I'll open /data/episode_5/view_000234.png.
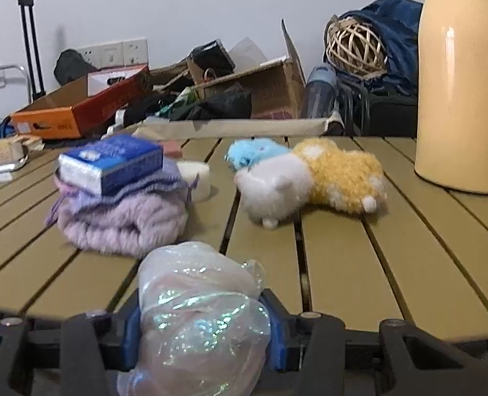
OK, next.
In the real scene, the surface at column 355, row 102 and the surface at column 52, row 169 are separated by 0.55 metres, point to point.
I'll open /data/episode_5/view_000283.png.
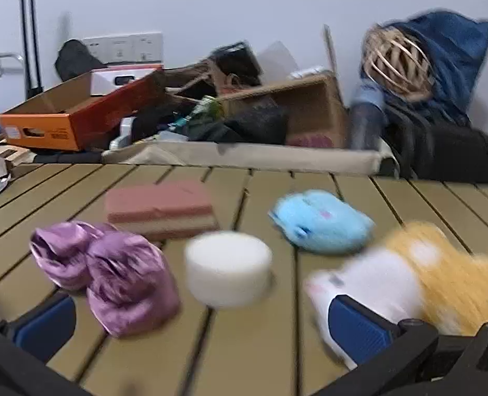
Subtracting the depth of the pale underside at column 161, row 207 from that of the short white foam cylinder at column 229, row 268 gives -0.09 metres.
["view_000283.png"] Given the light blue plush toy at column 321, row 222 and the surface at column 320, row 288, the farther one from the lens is the light blue plush toy at column 321, row 222.
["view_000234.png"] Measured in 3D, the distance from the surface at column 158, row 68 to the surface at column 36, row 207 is 0.94 metres.
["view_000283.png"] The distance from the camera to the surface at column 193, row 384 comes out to 0.19 metres.
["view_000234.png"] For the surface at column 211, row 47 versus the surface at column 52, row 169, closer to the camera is the surface at column 52, row 169.
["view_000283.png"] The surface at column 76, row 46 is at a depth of 1.03 metres.
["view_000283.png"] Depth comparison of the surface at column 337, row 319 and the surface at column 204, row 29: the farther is the surface at column 204, row 29.
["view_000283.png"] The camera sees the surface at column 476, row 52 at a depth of 0.82 metres.
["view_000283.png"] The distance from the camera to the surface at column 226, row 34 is 1.06 metres.
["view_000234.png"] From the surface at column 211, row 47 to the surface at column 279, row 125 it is 0.45 metres.
